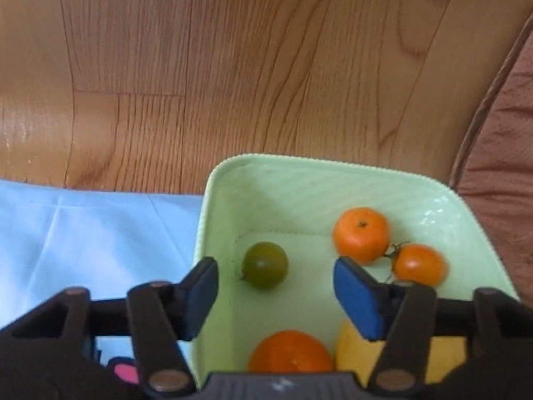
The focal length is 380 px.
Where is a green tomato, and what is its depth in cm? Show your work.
Position in the image: (265, 260)
Endpoints: (265, 241), (265, 289)
Span in pixels = 289 − 241 = 48 px
Real span ≈ 2.9 cm
Distance from the camera = focal length × real span / span in pixels = 380 × 2.9 / 48 = 23.0 cm
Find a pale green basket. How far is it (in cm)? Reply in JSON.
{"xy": [290, 202], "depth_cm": 25.2}
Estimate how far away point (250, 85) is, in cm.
27.5
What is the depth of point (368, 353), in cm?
15.0
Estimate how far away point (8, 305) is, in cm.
16.6
